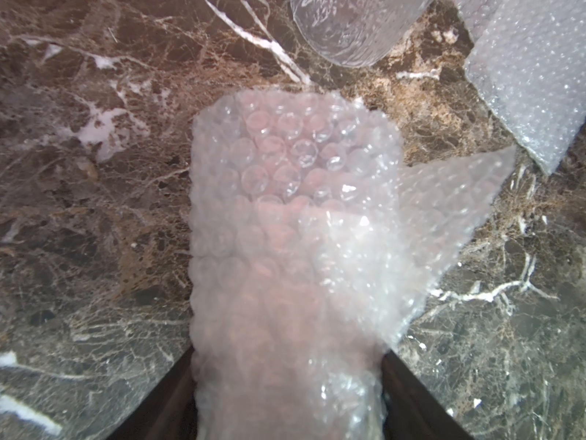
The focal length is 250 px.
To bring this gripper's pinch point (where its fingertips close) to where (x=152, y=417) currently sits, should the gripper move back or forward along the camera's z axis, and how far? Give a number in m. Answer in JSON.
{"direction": "back", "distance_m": 0.034}

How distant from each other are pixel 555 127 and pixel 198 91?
0.994 feet

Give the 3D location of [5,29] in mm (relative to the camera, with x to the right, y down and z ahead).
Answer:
(-144, -89, 116)

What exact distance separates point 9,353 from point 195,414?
10.8 centimetres

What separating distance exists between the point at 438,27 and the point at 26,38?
0.900 ft

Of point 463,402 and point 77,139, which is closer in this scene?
point 77,139

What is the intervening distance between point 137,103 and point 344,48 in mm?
139

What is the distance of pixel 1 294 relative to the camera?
0.115 m

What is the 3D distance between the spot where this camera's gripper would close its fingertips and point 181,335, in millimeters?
75

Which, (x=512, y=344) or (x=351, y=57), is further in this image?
(x=512, y=344)

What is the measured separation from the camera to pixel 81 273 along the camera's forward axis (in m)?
0.125

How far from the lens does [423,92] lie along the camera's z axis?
0.194 meters

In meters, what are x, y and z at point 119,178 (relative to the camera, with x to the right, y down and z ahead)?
(-0.094, -0.021, 0.131)

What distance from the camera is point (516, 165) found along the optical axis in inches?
8.82

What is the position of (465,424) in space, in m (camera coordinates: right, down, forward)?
(0.134, 0.149, 0.200)

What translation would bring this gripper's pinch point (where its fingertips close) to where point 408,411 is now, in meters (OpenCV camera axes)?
(0.034, 0.000, -0.028)

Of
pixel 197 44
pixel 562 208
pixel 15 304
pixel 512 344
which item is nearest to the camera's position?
pixel 15 304

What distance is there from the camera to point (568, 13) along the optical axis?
227 millimetres

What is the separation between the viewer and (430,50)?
0.197m

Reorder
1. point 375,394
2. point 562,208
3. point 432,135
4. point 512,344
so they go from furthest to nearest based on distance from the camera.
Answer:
point 562,208, point 512,344, point 432,135, point 375,394

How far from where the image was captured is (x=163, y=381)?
0.074 m

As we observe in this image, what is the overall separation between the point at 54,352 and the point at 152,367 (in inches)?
1.81

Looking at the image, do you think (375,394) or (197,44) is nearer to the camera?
(375,394)

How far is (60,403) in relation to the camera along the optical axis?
0.121 metres

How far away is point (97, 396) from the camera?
126 mm

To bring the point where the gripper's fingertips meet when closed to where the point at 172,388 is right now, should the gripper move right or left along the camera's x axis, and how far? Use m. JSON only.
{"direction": "left", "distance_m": 0.032}

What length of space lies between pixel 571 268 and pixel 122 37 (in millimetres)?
402
